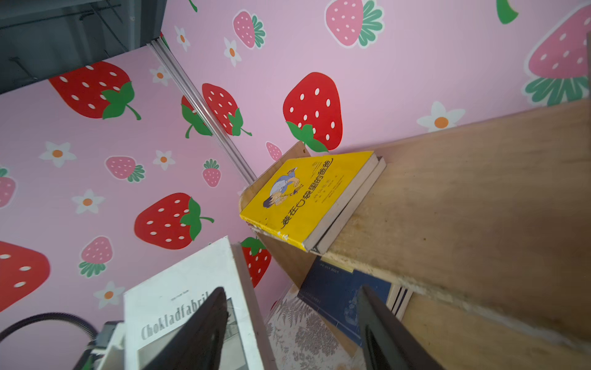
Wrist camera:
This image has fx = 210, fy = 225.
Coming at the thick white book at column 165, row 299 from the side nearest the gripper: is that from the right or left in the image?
right
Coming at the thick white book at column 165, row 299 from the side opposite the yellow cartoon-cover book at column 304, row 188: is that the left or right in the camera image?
left
